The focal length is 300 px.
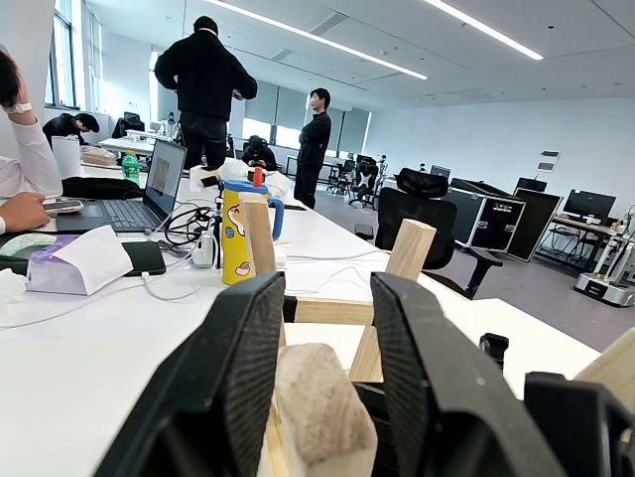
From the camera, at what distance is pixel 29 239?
58.7cm

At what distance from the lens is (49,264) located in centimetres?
47.2

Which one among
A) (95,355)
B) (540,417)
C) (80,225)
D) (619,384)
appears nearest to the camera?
(540,417)

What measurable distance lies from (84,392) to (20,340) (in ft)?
0.48

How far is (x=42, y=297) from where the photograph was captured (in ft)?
1.56

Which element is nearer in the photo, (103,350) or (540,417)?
(540,417)

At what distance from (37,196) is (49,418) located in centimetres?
70.8

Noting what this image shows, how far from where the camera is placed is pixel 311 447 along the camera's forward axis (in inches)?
4.21

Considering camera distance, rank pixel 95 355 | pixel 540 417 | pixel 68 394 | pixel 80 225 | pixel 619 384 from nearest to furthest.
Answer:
pixel 540 417 < pixel 619 384 < pixel 68 394 < pixel 95 355 < pixel 80 225

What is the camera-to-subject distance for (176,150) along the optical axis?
35.13 inches

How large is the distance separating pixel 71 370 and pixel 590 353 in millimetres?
875

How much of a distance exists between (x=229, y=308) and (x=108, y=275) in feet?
1.95

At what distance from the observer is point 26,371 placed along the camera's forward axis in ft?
1.12

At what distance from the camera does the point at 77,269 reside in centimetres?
48.0

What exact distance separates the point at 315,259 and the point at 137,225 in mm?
505

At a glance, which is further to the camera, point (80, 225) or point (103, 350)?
point (80, 225)

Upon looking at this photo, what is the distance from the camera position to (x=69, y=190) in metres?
1.02

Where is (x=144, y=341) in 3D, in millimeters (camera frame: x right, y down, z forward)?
(-254, 114, 425)

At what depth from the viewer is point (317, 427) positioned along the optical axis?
11.1cm

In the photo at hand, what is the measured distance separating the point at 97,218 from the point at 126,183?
357mm

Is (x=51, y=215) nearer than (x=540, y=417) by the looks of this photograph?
No

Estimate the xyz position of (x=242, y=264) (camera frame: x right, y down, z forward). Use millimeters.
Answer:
(-165, 9, 606)

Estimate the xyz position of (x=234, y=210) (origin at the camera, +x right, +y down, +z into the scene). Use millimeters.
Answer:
(-168, -94, 562)
